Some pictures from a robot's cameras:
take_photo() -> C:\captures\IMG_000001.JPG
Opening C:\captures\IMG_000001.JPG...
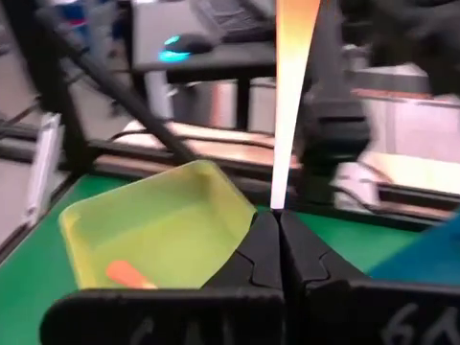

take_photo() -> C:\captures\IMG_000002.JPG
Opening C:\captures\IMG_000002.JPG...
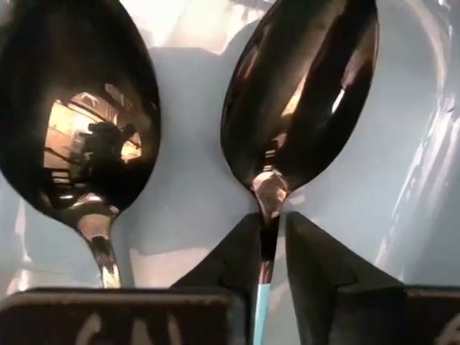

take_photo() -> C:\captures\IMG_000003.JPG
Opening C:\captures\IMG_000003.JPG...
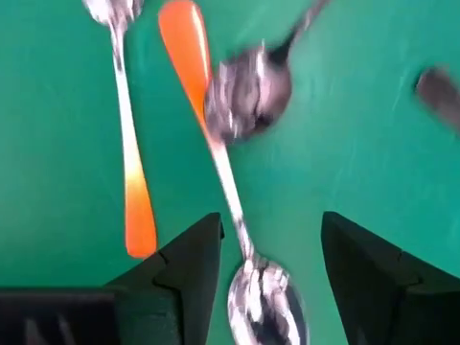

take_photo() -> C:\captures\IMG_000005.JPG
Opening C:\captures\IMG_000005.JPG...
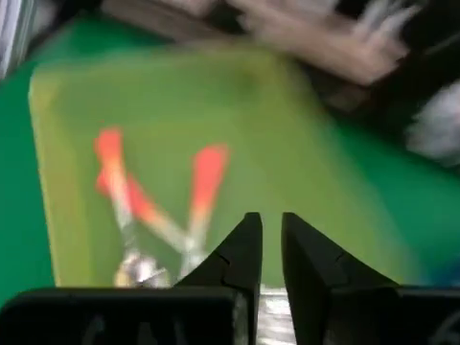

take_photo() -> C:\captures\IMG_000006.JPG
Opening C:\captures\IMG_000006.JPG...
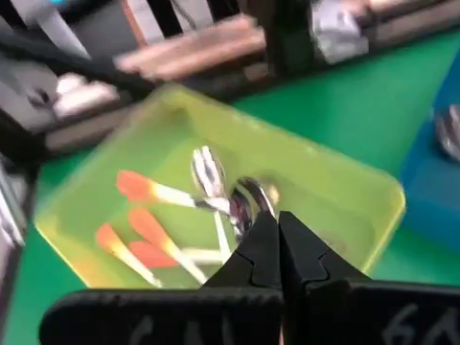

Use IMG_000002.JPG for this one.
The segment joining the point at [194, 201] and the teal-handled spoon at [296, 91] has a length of 4.8 cm.
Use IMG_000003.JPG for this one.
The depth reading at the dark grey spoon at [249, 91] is 15.5 cm.
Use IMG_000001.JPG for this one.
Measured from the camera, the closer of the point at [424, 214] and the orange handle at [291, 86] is the orange handle at [291, 86].
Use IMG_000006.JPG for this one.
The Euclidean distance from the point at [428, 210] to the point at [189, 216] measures 20.2 cm.
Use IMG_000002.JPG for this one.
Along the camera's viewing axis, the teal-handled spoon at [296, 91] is 9.1 cm out.
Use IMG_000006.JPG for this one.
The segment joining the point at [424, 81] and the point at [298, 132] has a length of 14.4 cm.
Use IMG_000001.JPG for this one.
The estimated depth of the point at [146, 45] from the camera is 75.0 cm.
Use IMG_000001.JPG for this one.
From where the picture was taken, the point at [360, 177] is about 45.2 cm away.
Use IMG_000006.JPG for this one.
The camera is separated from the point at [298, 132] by 33.4 cm.
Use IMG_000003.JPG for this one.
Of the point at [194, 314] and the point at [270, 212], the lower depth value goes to the point at [194, 314].
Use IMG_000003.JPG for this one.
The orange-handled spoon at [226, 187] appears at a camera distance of 17.0 cm.
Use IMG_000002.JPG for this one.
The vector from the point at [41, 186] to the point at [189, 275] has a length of 5.2 cm.
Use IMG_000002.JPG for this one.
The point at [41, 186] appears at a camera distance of 8.7 cm.
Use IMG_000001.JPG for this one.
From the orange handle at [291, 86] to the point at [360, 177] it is 39.1 cm.
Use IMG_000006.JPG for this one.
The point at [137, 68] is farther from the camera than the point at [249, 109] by 8.1 cm.
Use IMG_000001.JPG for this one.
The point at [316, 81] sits 37.1 cm from the camera.
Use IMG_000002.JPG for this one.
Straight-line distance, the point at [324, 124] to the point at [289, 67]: 2.0 cm.
